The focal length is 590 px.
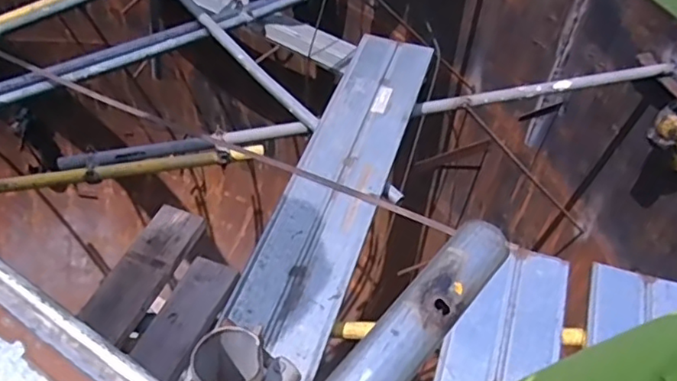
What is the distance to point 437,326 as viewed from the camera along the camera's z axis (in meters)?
0.452

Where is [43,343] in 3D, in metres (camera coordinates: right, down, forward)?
(-0.181, 0.094, 0.360)

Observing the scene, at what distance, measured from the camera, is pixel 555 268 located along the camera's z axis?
1.712 meters

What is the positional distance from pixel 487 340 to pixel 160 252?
2.978ft

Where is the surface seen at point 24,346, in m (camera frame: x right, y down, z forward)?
(-0.191, 0.095, 0.357)

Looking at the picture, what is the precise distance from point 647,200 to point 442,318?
8.093 feet

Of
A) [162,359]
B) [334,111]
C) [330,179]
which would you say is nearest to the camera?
[162,359]

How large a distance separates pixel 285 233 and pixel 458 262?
4.165ft

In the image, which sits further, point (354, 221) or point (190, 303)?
point (354, 221)

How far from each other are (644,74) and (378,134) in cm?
114.5

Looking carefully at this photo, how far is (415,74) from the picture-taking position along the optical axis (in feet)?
7.421

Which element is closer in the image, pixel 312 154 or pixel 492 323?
pixel 492 323

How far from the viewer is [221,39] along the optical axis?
7.818 feet

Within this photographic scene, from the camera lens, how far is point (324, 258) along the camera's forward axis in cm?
169.4

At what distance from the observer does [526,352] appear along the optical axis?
1.530 metres

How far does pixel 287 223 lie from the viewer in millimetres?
1757

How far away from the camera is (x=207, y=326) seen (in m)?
1.552

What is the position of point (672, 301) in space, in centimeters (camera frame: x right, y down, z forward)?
(91.5, 30.3, 161.6)

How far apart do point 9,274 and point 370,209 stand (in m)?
1.467

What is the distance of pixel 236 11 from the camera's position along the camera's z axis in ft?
8.357

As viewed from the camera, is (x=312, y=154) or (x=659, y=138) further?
(x=659, y=138)

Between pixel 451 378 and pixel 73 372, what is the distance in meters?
1.248

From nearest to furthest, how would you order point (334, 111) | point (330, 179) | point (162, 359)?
1. point (162, 359)
2. point (330, 179)
3. point (334, 111)
